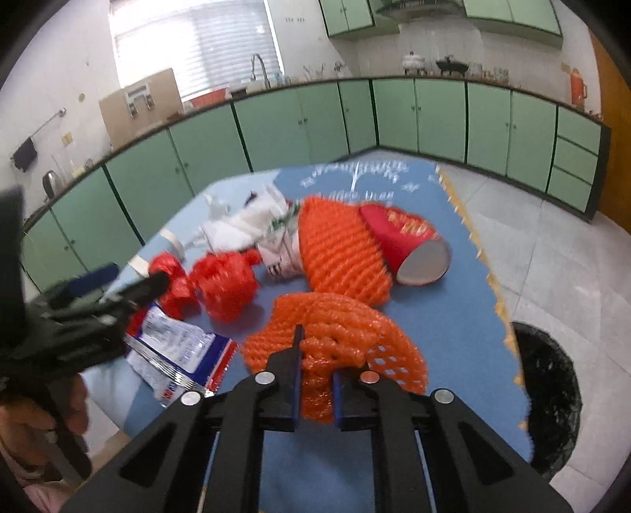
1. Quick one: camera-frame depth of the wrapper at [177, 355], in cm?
About 16.4 cm.
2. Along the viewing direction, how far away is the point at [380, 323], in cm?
About 9.2 cm.
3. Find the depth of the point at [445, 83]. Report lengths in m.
About 1.250 m.
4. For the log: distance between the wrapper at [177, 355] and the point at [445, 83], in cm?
About 216.9 cm.
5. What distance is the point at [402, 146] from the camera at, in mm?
About 1994 mm.
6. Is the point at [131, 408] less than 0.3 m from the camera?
Yes.
